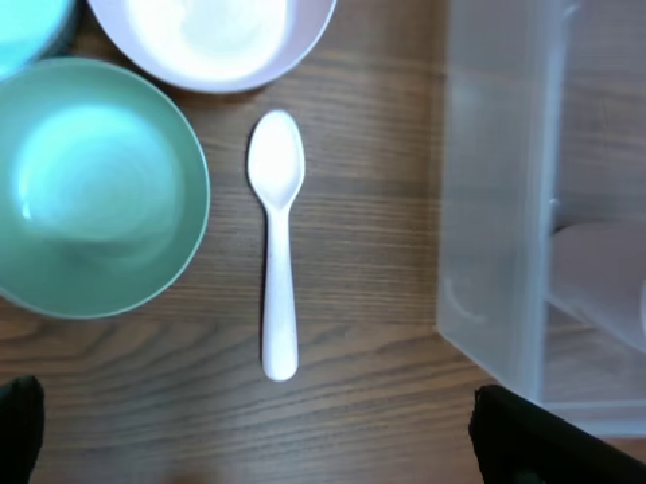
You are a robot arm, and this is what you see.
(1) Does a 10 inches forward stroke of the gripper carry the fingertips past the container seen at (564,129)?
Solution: Yes
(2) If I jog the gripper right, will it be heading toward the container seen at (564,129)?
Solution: Yes
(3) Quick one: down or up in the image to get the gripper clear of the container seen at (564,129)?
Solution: down
